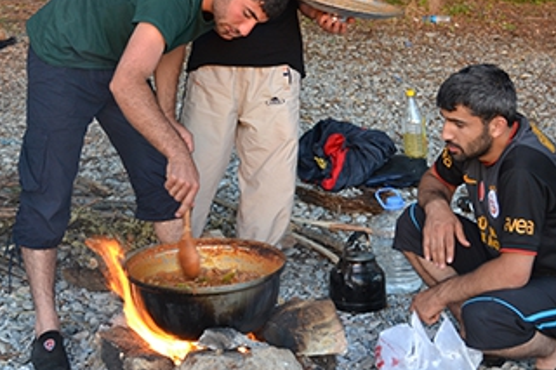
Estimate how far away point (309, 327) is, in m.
3.69
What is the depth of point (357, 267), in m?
4.38
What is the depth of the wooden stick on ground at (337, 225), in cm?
527.0
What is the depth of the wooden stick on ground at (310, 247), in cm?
504.1
